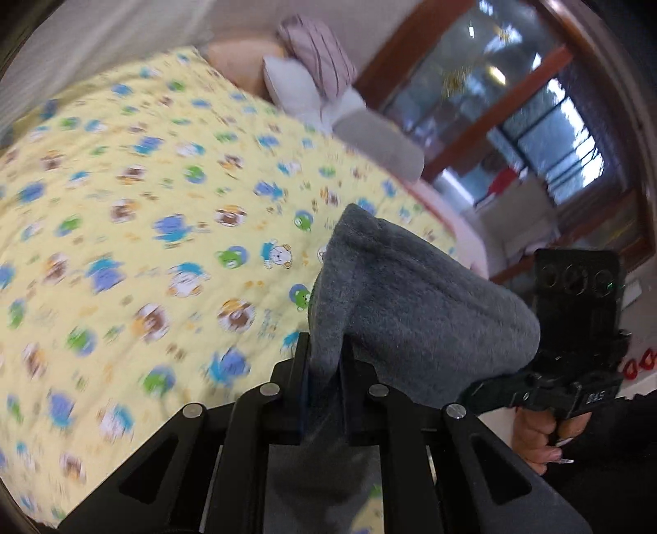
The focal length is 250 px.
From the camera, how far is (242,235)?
23.7 cm

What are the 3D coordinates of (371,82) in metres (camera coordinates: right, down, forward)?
(0.397, -1.598, 1.611)

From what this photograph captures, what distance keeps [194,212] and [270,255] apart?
0.089m

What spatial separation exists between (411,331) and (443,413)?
0.051 meters

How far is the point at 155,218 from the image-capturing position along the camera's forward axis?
7.78 inches

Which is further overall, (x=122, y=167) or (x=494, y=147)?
(x=494, y=147)

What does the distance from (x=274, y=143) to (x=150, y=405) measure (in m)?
0.337

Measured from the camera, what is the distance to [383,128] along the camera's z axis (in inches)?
48.70

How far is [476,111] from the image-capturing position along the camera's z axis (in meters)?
1.729

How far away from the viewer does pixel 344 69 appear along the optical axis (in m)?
0.937

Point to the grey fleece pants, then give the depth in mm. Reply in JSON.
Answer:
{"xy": [411, 295], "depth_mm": 112}

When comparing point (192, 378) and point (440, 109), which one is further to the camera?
point (440, 109)

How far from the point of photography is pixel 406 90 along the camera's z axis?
186.8cm

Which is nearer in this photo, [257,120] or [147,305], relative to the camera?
[147,305]

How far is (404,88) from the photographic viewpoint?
6.069 feet

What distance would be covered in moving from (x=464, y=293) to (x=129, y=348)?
8.93 inches

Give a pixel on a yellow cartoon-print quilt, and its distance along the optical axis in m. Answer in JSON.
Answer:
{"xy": [144, 225], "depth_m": 0.190}

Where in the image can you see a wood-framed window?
[534, 124]

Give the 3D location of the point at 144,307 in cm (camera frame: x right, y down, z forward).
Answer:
(-14.3, 2.4, 16.7)

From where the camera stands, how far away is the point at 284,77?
77.3 centimetres
